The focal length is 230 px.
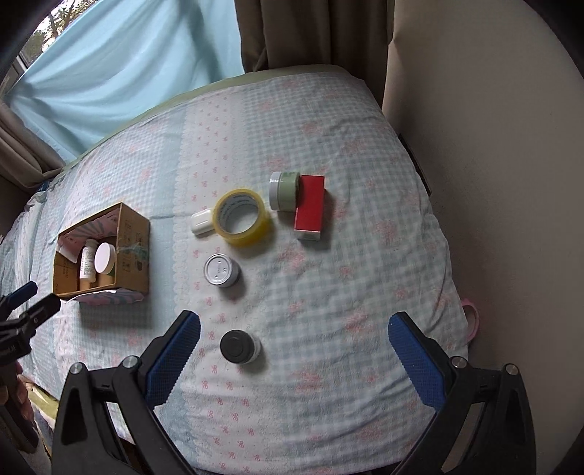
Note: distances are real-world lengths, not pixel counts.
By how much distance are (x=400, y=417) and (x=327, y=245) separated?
32.7 cm

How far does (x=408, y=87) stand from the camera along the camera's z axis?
484 mm

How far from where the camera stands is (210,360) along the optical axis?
336 millimetres

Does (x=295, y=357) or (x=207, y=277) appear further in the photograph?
(x=207, y=277)

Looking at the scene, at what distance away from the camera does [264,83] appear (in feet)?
1.676

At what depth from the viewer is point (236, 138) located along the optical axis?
1.521 ft

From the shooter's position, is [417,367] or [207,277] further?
[207,277]

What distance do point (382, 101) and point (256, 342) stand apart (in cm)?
86.8

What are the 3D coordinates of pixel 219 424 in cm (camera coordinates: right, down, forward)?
(-12.8, 30.6, 29.2)

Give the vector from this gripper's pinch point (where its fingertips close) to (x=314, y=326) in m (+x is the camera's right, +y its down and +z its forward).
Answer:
(0.033, 0.081, 0.205)

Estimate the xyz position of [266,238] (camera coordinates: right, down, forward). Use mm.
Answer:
(-45, -21, 389)

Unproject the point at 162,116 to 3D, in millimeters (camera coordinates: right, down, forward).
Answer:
(-422, -436, 539)

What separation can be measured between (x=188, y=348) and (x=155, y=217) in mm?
441

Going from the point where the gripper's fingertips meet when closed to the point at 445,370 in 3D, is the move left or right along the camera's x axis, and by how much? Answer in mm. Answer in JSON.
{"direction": "right", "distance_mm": 56}

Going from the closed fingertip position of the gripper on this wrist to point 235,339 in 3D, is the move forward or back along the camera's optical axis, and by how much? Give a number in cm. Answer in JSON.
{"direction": "forward", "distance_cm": 17.6}

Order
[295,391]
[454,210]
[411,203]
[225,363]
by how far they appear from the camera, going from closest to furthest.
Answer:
[295,391], [225,363], [411,203], [454,210]

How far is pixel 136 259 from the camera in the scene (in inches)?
14.33

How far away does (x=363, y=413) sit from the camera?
0.273 m

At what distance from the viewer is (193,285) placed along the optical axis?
15.08 inches

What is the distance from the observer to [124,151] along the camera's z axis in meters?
0.517

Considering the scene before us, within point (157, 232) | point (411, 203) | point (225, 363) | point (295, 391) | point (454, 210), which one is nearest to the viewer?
point (295, 391)

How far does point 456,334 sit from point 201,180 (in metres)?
0.588

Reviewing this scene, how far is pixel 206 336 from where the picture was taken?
35.0 cm

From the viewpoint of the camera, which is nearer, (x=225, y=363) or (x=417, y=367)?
(x=417, y=367)

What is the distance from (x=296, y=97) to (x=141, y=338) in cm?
67.1

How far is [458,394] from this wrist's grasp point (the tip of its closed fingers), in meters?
0.099

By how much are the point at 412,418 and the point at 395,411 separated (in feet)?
0.136
